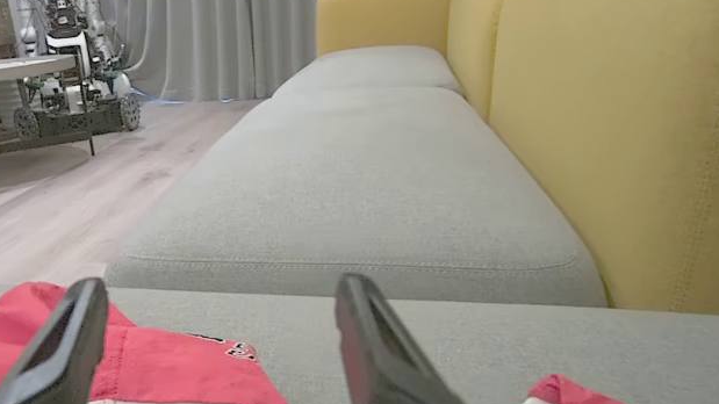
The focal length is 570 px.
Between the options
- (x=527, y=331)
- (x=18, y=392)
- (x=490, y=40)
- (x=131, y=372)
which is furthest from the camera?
(x=490, y=40)

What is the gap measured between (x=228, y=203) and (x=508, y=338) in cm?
41.1

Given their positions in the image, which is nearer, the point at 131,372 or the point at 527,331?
the point at 131,372

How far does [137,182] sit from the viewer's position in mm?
2044

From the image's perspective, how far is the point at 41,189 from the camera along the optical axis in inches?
78.07

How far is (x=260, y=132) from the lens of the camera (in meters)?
1.073

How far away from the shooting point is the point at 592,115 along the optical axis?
2.525 feet

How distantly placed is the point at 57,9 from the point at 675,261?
9.387 feet

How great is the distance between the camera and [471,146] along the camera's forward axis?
969 millimetres

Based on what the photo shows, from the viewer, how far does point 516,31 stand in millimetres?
1311

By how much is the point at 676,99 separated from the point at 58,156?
253.9cm

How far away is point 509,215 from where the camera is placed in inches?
27.91

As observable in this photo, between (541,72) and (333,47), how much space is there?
77.39 inches

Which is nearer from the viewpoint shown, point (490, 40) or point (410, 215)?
point (410, 215)

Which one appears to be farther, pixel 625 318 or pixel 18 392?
pixel 625 318

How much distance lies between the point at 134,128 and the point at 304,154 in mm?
2400

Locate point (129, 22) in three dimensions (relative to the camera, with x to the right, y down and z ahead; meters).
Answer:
(-1.521, -1.219, 3.715)

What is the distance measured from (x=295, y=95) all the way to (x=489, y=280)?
1.025 m

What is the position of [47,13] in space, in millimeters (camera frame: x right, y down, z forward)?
(-1511, -945, 2624)

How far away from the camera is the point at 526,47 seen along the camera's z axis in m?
1.174

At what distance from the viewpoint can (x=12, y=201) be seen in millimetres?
1852

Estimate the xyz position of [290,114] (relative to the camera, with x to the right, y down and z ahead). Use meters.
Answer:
(-0.144, -0.184, 1.232)

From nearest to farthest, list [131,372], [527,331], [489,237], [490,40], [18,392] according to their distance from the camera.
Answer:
1. [18,392]
2. [131,372]
3. [527,331]
4. [489,237]
5. [490,40]
